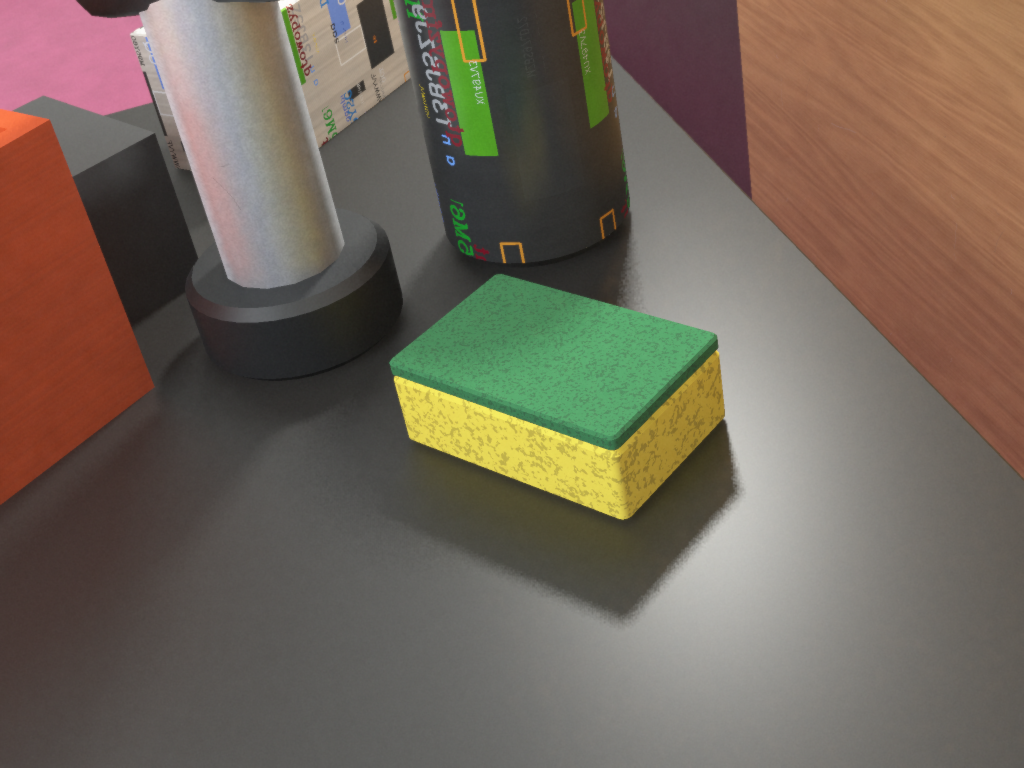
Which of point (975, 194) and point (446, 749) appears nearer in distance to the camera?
point (446, 749)

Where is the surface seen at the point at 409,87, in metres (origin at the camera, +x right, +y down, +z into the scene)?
(-0.056, -0.162, 0.776)

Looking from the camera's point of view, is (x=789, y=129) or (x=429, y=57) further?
(x=789, y=129)

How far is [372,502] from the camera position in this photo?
1.620 feet

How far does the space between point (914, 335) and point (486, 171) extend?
32.9 centimetres

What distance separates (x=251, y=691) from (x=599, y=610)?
10.9 centimetres

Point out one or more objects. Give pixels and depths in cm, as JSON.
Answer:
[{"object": "sponge", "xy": [562, 392], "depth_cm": 46.6}]

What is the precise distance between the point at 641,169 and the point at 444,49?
0.143 meters

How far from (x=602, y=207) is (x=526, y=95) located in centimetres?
6.5

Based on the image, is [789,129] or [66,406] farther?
[789,129]

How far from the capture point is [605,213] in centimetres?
59.5

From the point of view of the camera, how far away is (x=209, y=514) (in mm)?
504

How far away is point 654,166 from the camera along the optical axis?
656mm

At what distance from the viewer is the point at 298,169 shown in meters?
0.535

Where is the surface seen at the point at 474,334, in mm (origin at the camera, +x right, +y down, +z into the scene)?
(-13, -18, 502)

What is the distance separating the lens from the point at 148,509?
0.512 metres

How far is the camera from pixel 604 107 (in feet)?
1.888

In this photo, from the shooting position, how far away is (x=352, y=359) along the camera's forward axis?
56.5 centimetres
